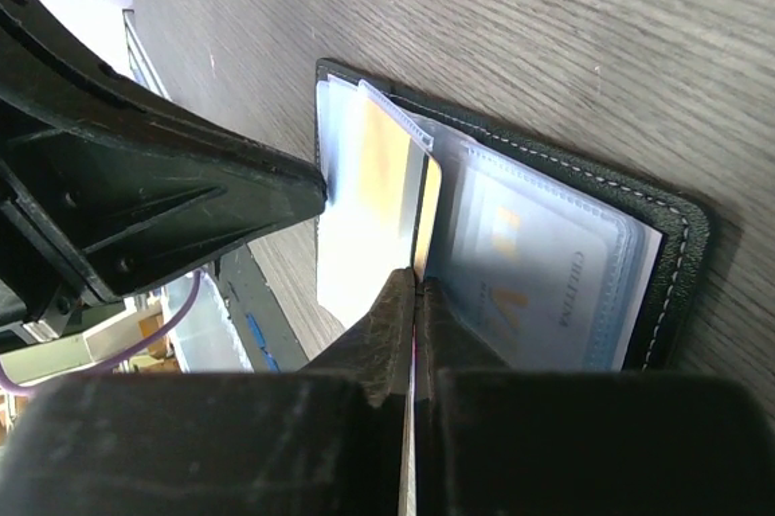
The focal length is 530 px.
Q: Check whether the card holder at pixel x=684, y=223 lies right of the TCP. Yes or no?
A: yes
